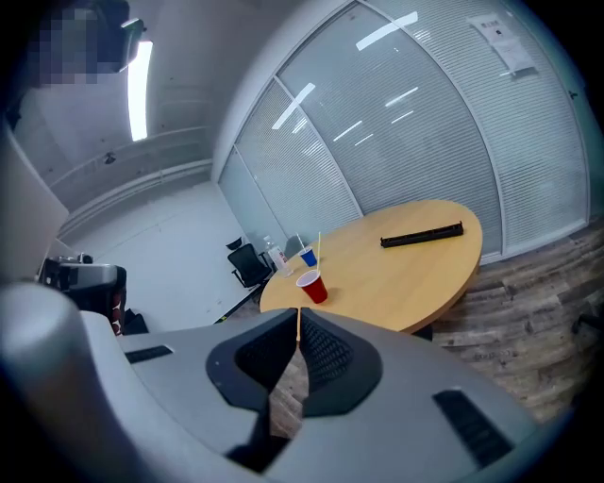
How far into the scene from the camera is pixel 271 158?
1.533 metres

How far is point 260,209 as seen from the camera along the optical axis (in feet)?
6.899

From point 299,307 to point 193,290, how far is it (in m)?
2.733

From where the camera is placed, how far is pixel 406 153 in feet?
2.552

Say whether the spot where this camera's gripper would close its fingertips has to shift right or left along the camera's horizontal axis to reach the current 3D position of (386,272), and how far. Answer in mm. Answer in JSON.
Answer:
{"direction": "right", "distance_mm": 236}

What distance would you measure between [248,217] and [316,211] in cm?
144.9

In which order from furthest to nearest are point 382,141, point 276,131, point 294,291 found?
point 276,131 → point 382,141 → point 294,291

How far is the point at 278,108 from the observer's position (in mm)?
1146

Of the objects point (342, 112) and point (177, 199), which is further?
point (177, 199)

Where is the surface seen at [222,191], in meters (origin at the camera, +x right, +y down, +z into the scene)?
(-1.653, -1.001, 2.651)

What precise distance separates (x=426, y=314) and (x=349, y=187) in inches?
45.62

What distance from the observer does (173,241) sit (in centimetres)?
208.9

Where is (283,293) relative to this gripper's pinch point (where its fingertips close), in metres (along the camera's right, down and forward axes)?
(-0.068, 0.169, 0.449)

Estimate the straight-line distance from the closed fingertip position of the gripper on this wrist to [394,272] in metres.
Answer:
0.335

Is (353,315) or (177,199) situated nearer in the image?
(353,315)

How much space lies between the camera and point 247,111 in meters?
1.338

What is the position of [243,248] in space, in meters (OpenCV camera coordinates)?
(-1.167, 0.185, 2.696)

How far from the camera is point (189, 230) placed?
2287 millimetres

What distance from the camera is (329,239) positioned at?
1002 millimetres

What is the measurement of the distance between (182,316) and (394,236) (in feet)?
10.544

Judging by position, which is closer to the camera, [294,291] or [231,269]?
[294,291]

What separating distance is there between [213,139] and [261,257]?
93.02 inches

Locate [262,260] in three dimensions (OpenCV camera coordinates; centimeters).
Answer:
(-78.4, 43.2, 277.4)

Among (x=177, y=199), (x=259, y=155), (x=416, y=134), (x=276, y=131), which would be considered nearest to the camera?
(x=416, y=134)

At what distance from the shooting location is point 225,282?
8.261 ft

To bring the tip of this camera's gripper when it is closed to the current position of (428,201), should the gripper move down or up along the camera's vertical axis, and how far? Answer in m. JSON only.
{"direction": "up", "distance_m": 0.258}

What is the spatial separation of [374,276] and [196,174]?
11.646 ft
